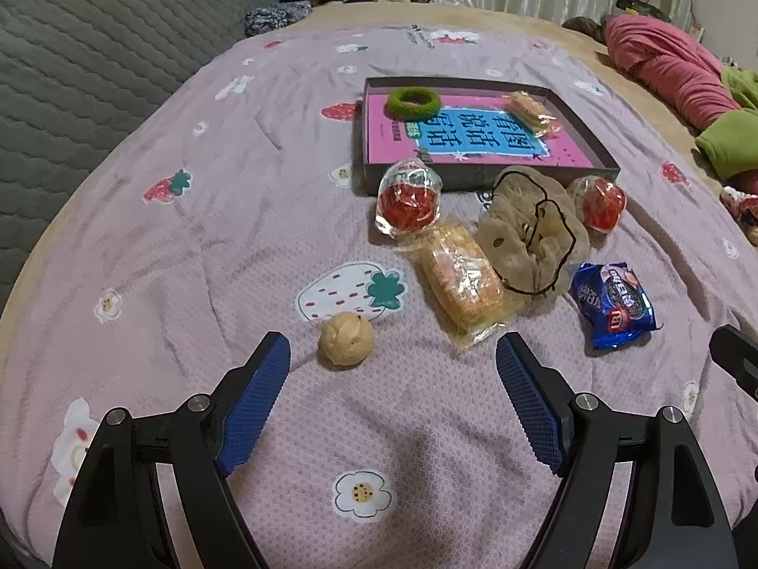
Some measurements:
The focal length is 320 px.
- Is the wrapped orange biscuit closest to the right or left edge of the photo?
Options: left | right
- right
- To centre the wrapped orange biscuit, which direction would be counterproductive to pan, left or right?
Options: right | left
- left
